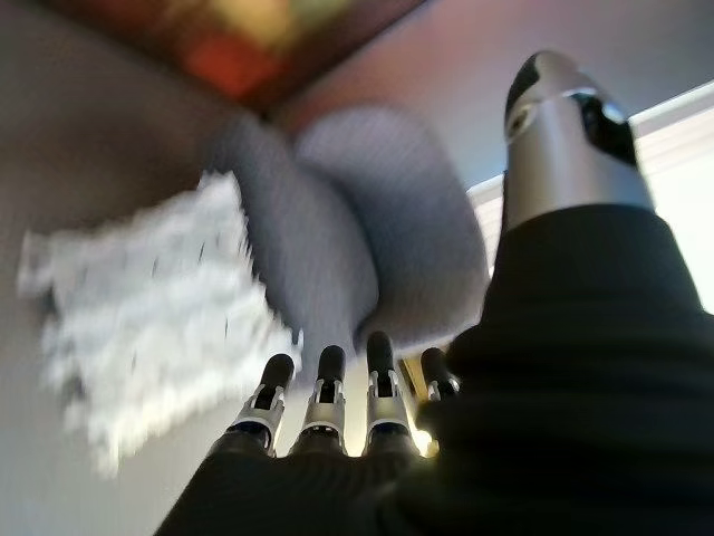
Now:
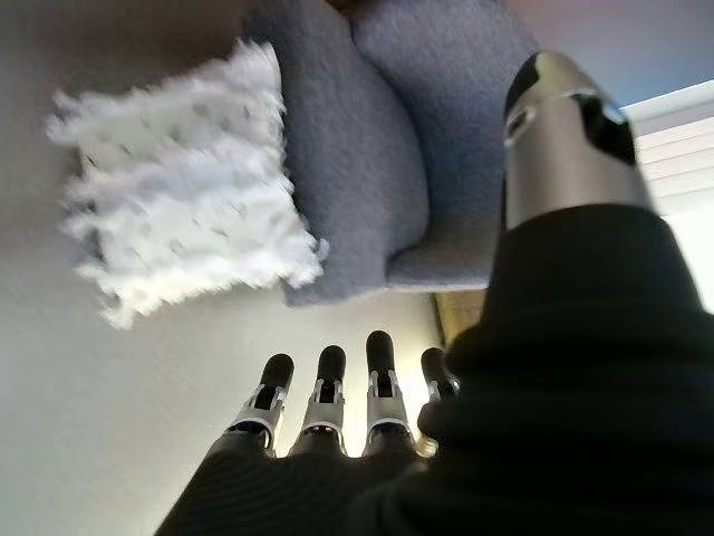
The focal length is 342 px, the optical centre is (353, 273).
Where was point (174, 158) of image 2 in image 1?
[156, 288]
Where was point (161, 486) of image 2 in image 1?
out of view
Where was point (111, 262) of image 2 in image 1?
[98, 398]
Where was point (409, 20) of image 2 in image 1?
[336, 136]
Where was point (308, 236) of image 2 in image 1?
[287, 330]
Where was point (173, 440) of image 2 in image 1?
out of view
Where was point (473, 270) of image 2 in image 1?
[429, 330]
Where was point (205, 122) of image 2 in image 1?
[182, 251]
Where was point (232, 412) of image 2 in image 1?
hidden
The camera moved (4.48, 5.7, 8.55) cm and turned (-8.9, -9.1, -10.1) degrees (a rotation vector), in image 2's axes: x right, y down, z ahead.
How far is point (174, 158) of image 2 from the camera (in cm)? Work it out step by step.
In image 1: (156, 288)
Lens distortion: small
Corrected for the turn = (156, 288) rotated by (8.9, 9.1, 10.1) degrees = (226, 208)
Parallax in x = 226 - 174 = 52 px
Pixels from centre = 226 - 353 = -127 px
Depth = (focal length * move right - pixels from centre * move ahead) / parallax = (342 * 4.48 - (-127) * 8.55) / 52 = (1532.16 - (-1085.85)) / 52 = 2618.01 / 52 = 50.3 cm
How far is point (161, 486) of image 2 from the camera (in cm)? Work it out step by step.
In image 1: out of view, so can't triangulate
Depth: about 64.8 cm
